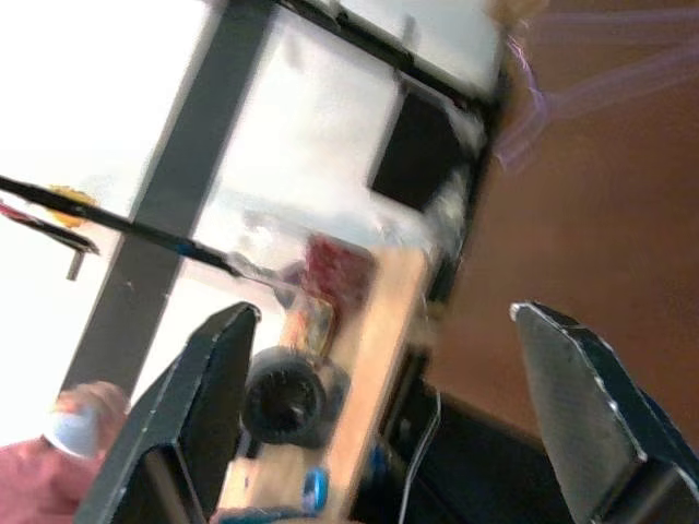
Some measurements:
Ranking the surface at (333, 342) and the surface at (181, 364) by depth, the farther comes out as the surface at (333, 342).
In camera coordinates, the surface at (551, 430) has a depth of 90 mm.
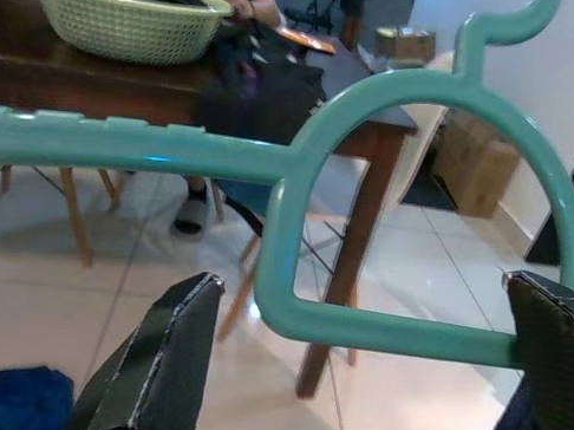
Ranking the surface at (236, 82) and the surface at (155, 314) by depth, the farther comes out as the surface at (236, 82).
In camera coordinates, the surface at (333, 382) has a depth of 1109 mm.
